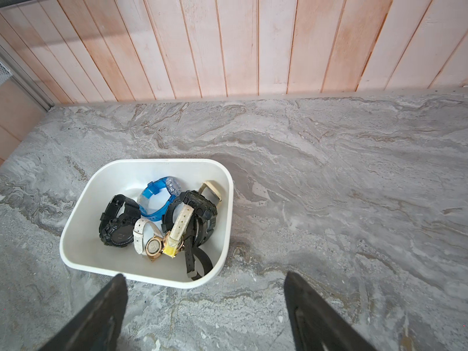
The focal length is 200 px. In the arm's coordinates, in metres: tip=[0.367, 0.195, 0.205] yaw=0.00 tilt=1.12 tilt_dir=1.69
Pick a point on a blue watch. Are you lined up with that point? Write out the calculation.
Blue watch: at (167, 183)
Spot straight below the gripper: (245, 314)
Offset right in the picture ≈ -0.109 m
Offset up in the picture ≈ 0.169 m
Picture right, in the arm's axes = (cos(yaw), sin(yaw)) = (cos(0.00), sin(0.00)) = (1.000, 0.000)
Picture up, in the arm's axes = (-sin(yaw), cos(yaw)) = (0.000, 1.000)
Move = offset right · picture right + offset up · picture up = -0.109 · (1.000, 0.000) + 0.169 · (0.000, 1.000) = (-0.109, 0.169) m
New position = tip + move = (0.367, 0.195) + (-0.109, 0.169) = (0.258, 0.364) m
Length of the move = √((-0.109)² + 0.169²) = 0.201 m
Lined up (within 0.02 m)? 0.201 ≥ 0.02, so no
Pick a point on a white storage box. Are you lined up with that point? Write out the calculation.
White storage box: at (124, 177)
Spot straight below the gripper: (245, 314)
Offset right in the picture ≈ -0.198 m
Offset up in the picture ≈ 0.195 m
Picture right, in the arm's axes = (cos(yaw), sin(yaw)) = (cos(0.00), sin(0.00)) = (1.000, 0.000)
Picture up, in the arm's axes = (-sin(yaw), cos(yaw)) = (0.000, 1.000)
Move = offset right · picture right + offset up · picture up = -0.198 · (1.000, 0.000) + 0.195 · (0.000, 1.000) = (-0.198, 0.195) m
New position = tip + move = (0.367, 0.195) + (-0.198, 0.195) = (0.169, 0.390) m
Length of the move = √((-0.198)² + 0.195²) = 0.278 m
Lined up (within 0.02 m)? 0.278 ≥ 0.02, so no
